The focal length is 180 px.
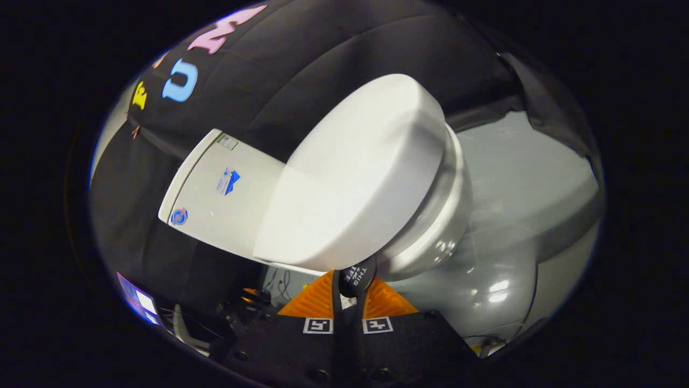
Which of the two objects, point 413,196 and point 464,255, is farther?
point 464,255

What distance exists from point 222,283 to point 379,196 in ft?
4.540

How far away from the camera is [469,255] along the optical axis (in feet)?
0.980

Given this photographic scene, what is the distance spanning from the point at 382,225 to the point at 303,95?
2.119ft

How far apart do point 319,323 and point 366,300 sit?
36 millimetres

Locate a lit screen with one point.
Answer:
[141, 300]

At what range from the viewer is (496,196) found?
0.976 ft

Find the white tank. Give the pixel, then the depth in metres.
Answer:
(215, 188), 0.379 metres

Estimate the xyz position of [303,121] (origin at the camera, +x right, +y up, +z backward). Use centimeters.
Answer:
(-18.6, 36.7, -62.7)

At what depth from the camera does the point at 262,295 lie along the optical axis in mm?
1007

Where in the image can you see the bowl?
(441, 237)

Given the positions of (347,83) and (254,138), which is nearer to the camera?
(347,83)

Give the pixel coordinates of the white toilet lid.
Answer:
(350, 172)

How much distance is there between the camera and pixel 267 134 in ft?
2.303

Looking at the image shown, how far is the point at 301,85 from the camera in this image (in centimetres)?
47.7

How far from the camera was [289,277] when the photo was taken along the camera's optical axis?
0.879 metres

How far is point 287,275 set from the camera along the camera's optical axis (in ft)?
2.956

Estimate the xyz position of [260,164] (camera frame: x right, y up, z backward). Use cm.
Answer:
(-28.2, 13.4, -49.7)

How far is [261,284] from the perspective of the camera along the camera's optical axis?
44.57 inches

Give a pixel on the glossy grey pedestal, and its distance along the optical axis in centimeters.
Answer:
[484,285], 23.5 centimeters

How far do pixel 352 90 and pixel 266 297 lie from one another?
1479 mm

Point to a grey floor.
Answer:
[527,178]

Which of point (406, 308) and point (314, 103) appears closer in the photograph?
point (406, 308)
